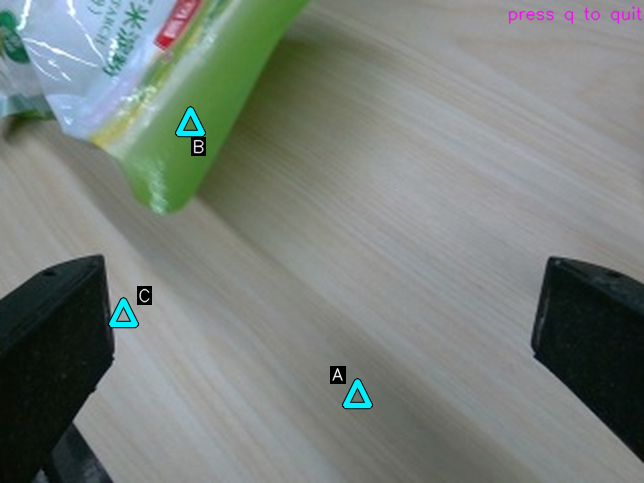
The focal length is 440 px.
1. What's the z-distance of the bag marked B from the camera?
14.9 cm
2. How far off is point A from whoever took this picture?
16.1 cm
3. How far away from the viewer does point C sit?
18.8 cm
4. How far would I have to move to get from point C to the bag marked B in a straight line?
9.4 cm
